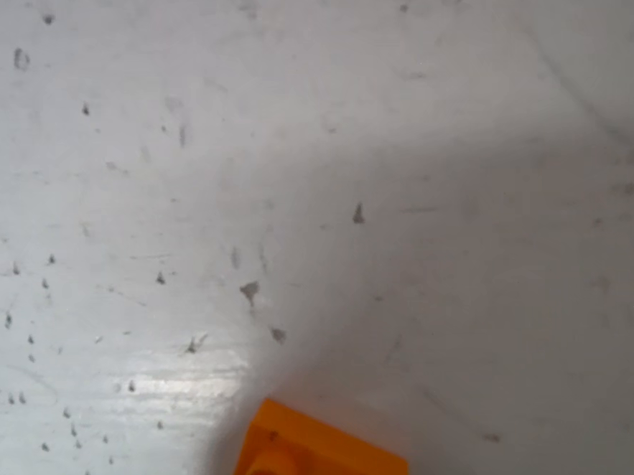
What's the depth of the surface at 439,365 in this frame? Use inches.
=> ~3.5 inches.
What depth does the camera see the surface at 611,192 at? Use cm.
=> ~7.9 centimetres.
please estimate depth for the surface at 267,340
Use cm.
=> ~9.5 centimetres.
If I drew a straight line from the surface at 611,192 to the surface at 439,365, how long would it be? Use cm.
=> ~4.0 centimetres.
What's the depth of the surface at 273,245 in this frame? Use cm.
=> ~9.1 centimetres.
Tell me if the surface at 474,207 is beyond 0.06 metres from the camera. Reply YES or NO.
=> YES.
